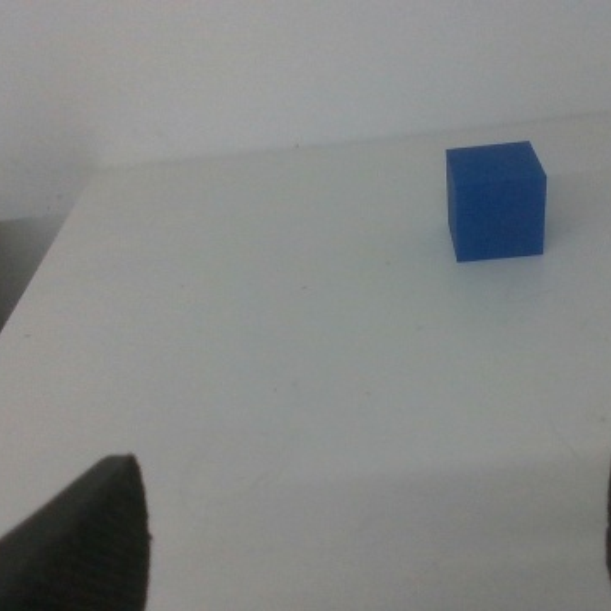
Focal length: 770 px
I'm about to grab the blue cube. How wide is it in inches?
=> About 2.0 inches
